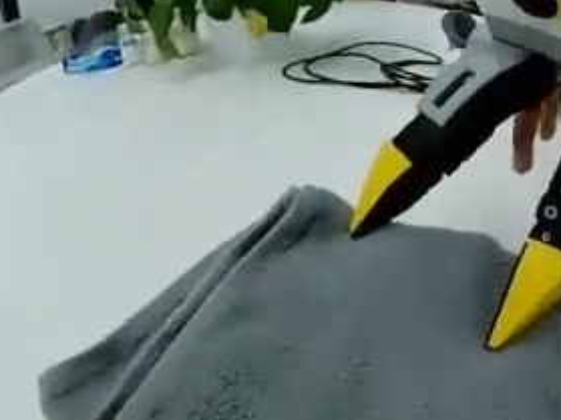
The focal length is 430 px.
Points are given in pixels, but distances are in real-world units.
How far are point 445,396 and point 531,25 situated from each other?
155 mm

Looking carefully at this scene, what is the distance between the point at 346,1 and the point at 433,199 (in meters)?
1.417

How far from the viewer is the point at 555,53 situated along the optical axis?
15.2 cm

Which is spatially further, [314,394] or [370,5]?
[370,5]

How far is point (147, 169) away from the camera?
1.229 ft

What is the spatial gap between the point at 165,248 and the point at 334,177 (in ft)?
0.464

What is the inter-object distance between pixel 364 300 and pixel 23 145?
1.698 feet

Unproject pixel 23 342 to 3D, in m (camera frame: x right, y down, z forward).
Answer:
(-0.156, 0.069, 0.214)

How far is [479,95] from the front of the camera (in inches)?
7.31

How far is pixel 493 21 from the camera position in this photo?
168 millimetres

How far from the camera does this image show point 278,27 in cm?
60.0

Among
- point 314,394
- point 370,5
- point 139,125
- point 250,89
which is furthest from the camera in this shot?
point 370,5

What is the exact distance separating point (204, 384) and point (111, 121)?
447 millimetres

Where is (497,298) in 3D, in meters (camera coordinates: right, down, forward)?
(0.093, 0.034, 0.164)

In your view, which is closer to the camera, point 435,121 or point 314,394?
point 314,394

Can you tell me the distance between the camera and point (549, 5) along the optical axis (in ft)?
0.418

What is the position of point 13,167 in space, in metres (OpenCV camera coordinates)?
(-0.315, -0.069, 0.438)

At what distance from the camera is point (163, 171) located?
36.8 centimetres

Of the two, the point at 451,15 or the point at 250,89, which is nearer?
the point at 250,89

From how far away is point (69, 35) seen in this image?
80.8 centimetres

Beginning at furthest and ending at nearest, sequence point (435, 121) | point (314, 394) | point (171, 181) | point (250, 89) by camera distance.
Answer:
point (250, 89), point (171, 181), point (435, 121), point (314, 394)

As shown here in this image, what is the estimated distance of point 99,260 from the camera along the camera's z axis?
0.888ft

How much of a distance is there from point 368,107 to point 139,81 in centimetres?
38.2
